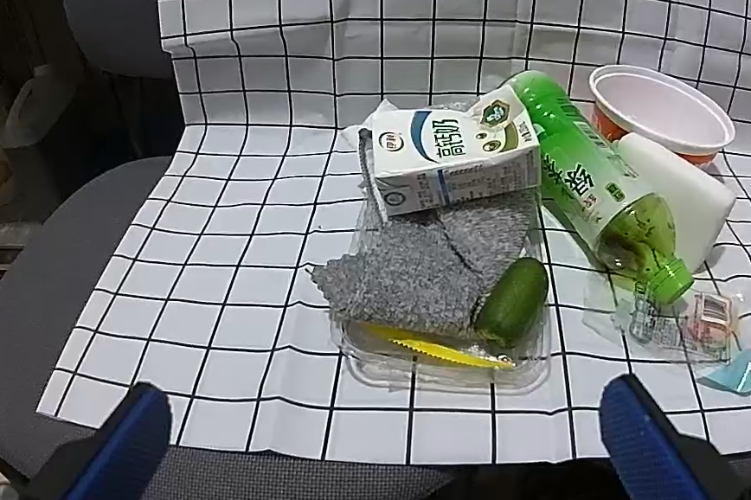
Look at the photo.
A tight bounding box around the grey rag at column 420, row 264 must grow to also include the green bottle at column 593, row 186. Which side edge has to be pushed outward, the left or right one?
1. right 2. left
Answer: 1
If you walked around to the far side and faced the camera, would the grey rag at column 420, row 264 be on your left or right relative to the green bottle at column 593, row 186?
1. left 2. right
Answer: 2
Which half of the photo should I crop off to remove the part of the grid cloth at column 230, row 264, right or left?
1. left 2. right
Answer: 1
